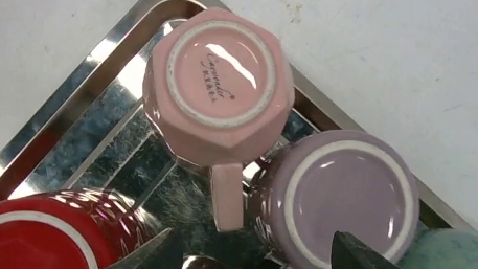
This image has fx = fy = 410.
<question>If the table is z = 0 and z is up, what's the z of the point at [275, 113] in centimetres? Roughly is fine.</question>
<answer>11 cm</answer>
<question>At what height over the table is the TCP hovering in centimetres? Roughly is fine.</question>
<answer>14 cm</answer>
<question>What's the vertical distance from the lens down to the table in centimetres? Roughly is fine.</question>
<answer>29 cm</answer>
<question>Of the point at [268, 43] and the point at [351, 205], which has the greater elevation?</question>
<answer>The point at [268, 43]</answer>
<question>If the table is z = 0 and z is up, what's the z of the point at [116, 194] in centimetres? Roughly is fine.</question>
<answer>0 cm</answer>
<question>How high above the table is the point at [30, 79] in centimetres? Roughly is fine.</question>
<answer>0 cm</answer>
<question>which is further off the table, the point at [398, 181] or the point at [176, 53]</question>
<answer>The point at [176, 53]</answer>
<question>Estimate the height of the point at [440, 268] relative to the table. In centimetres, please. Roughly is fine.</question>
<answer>8 cm</answer>
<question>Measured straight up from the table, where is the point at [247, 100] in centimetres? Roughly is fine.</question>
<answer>11 cm</answer>
